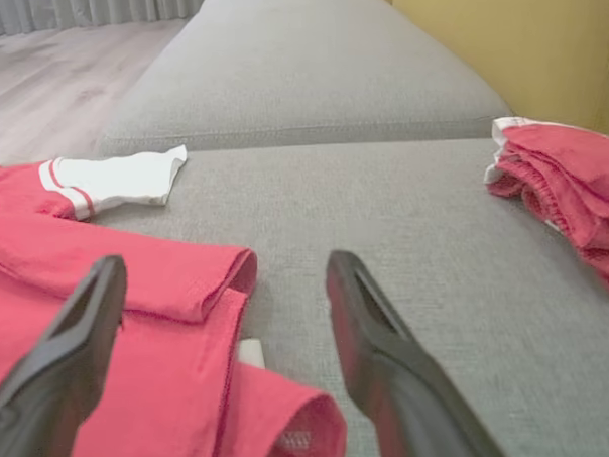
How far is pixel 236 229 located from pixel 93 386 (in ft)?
0.78

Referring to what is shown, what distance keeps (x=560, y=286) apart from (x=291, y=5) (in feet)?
3.53

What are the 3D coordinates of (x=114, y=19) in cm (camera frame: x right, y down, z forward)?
(-141.1, -156.9, 352.8)

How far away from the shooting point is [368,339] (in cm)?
8.6

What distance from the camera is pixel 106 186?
0.36 metres

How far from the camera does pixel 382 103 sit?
63.5cm

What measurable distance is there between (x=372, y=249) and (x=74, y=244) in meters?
0.17

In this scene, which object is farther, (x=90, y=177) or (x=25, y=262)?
(x=90, y=177)

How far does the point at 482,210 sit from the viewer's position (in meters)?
0.34

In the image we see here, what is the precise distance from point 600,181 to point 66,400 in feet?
0.89

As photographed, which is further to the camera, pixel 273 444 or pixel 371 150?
pixel 371 150

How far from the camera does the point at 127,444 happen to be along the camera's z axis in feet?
0.58

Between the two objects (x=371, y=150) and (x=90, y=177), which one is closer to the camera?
(x=90, y=177)

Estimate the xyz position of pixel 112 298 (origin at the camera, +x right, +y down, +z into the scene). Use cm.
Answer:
(-3.7, 1.4, 9.3)

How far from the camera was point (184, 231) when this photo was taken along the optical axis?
0.31 m

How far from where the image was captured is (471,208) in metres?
0.35

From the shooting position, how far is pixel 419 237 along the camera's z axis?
12.32 inches

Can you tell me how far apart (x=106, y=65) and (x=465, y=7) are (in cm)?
203.4

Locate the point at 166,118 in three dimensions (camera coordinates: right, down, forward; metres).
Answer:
(-0.179, -0.144, 0.629)

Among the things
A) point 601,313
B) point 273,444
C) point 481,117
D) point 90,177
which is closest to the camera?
point 273,444

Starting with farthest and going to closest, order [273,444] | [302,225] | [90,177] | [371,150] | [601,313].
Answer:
[371,150], [90,177], [302,225], [601,313], [273,444]

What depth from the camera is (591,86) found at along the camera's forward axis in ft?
1.90

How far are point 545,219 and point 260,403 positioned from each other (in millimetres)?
227
